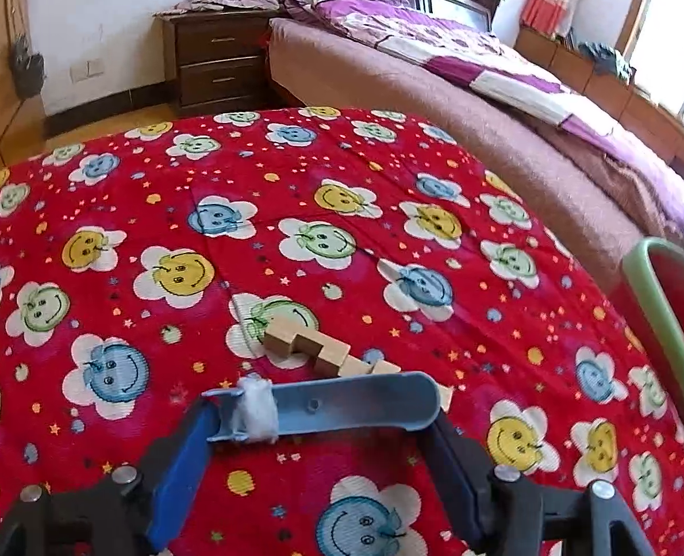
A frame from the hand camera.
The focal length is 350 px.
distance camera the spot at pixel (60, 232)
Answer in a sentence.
The camera depth at the spot at pixel (60, 232) is 0.153 m.
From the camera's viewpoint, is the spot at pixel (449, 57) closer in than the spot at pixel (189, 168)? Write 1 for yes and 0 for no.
0
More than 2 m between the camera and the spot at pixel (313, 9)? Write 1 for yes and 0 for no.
0
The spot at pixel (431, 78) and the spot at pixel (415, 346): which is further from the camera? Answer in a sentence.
Comparing the spot at pixel (431, 78) with the spot at pixel (415, 346), the object at greater depth is the spot at pixel (431, 78).
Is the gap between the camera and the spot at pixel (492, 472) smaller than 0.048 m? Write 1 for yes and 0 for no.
0
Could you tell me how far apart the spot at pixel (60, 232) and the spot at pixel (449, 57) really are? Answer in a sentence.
The straight-line distance between the spot at pixel (60, 232) and the spot at pixel (449, 57) is 1.194 m.
